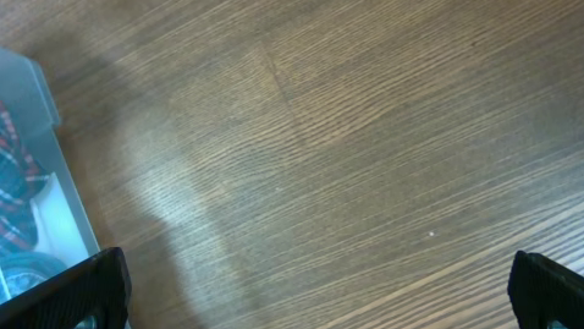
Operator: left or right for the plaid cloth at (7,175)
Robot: left
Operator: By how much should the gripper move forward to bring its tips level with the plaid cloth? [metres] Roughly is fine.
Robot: 0.16
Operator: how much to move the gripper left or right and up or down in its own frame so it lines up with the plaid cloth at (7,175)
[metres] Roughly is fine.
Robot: 0.23 left, then 0.08 down
